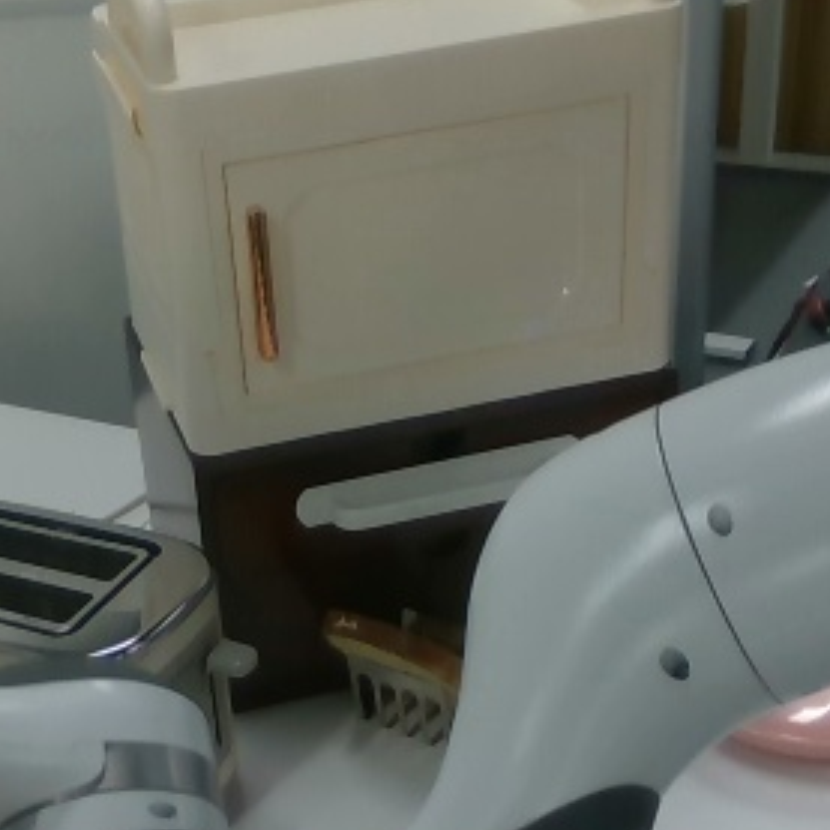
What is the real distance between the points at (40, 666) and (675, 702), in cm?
25.1
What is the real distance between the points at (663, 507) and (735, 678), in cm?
6.0
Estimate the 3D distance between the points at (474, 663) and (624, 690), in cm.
5.2
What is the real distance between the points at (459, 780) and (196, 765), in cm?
12.9
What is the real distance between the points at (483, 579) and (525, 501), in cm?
2.9
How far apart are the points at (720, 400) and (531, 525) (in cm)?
7.2
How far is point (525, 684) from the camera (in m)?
0.588
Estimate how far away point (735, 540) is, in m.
0.563
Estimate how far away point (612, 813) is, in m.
0.585
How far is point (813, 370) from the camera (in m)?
0.575
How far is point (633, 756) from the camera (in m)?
0.586
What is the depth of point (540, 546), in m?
0.594
